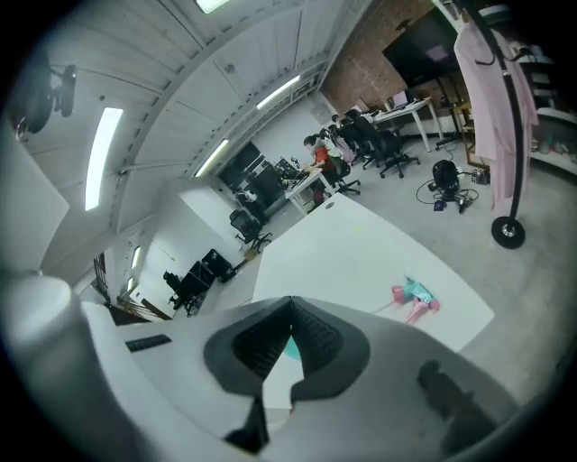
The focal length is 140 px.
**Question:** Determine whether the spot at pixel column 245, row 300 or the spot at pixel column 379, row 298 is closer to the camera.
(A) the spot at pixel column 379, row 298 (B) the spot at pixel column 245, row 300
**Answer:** A

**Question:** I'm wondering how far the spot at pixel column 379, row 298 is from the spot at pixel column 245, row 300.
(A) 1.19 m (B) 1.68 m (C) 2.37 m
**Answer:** C

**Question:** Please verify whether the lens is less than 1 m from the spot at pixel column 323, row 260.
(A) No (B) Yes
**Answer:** B

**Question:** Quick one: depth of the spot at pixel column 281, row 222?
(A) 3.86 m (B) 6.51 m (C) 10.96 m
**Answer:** A

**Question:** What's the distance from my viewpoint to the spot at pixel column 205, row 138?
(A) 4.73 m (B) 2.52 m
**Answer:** B

